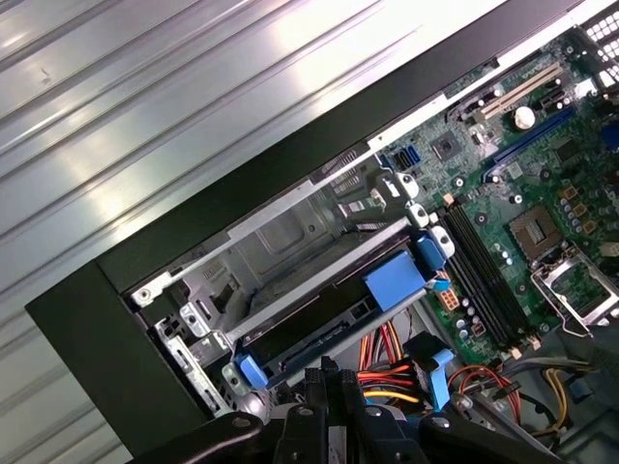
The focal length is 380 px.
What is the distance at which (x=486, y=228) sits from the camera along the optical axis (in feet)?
1.148

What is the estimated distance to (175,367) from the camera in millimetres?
174

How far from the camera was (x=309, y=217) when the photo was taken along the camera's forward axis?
34.7cm

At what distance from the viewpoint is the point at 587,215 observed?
358 millimetres

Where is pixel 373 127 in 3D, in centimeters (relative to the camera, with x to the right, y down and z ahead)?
(2.9, -5.0, 17.5)

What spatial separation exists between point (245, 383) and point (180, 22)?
0.312 metres

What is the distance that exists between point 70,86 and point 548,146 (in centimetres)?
43.4

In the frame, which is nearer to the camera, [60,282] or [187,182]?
[60,282]

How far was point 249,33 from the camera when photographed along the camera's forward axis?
341 mm

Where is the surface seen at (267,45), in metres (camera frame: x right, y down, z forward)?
(-0.038, -0.173, 0.343)

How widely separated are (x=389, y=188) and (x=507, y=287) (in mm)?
207

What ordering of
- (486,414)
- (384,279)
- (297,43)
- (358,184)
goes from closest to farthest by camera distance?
1. (384,279)
2. (358,184)
3. (486,414)
4. (297,43)

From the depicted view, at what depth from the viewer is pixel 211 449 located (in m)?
0.090

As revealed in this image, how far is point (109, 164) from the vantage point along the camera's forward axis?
0.331 m

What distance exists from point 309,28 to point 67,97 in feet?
0.724

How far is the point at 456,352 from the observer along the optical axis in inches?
14.13

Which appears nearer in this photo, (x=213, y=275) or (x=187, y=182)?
(x=213, y=275)

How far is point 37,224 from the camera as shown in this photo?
1.070ft

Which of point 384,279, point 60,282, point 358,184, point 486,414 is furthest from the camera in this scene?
point 486,414

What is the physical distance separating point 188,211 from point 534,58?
1.150 ft

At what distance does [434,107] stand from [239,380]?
16.3 centimetres

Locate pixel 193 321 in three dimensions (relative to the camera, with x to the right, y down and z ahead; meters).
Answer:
(-0.056, 0.041, 0.183)

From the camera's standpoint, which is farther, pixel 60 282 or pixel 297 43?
pixel 297 43
